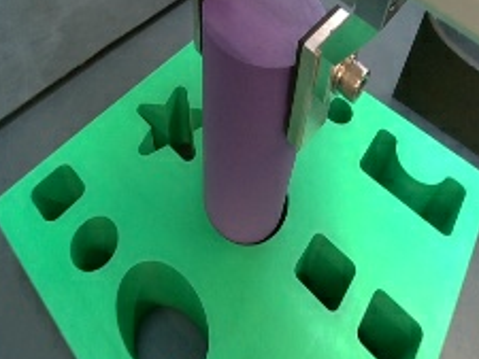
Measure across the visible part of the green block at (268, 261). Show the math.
Physical span: about 26.4 cm
Edge pixels: (7, 191), (451, 310)
Apparent span = sqrt((451 - 7)^2 + (310 - 191)^2) = 460 px
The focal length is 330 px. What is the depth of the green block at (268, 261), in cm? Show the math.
Distance = focal length * physical span / apparent span = 330 * 26.4 / 460 = 18.9 cm
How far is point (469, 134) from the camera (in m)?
0.298
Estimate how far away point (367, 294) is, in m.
0.181
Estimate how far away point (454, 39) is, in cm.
35.7
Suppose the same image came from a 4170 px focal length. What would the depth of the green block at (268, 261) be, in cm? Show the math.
Distance = focal length * physical span / apparent span = 4170 * 26.4 / 460 = 239.3 cm
